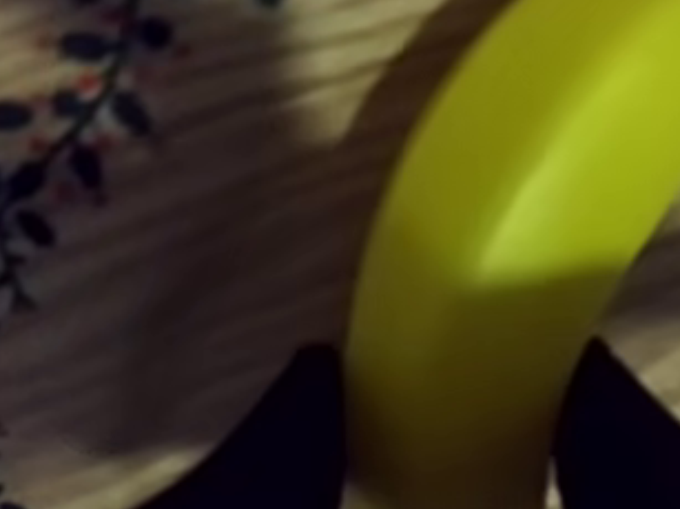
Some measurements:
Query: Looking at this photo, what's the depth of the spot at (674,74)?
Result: around 10.2 centimetres
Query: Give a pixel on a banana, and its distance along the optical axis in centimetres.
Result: (545,204), 10.3 centimetres
